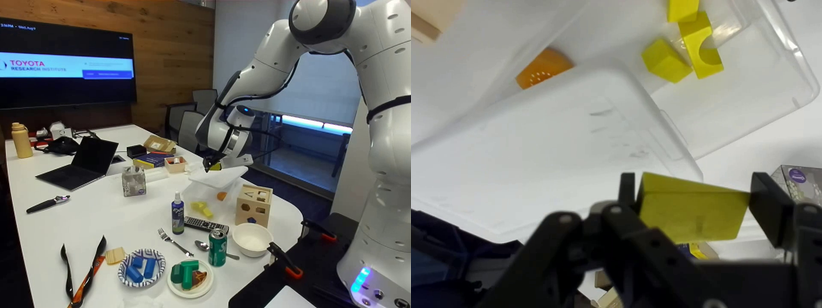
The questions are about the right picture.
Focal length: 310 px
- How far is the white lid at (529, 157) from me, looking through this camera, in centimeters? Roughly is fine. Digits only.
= 32
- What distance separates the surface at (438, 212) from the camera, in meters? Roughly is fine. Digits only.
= 0.39
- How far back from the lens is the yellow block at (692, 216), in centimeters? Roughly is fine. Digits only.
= 16
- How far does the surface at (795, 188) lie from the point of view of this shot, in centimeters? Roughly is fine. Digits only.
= 52
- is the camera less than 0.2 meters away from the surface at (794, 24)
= no
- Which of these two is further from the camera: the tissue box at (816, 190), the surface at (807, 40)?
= tissue box at (816, 190)
